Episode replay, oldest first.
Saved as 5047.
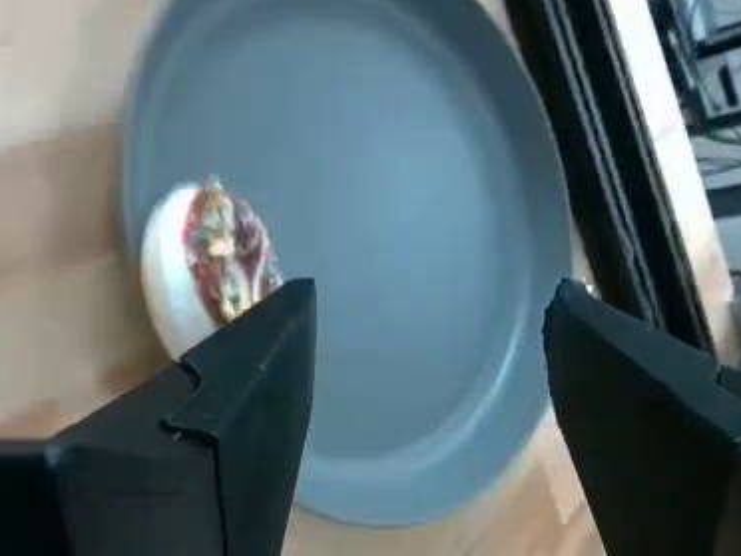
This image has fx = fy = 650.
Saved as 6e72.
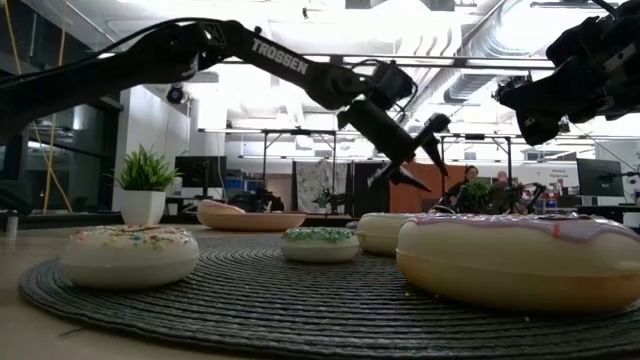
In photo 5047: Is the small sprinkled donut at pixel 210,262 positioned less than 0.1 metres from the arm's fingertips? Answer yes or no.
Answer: Yes
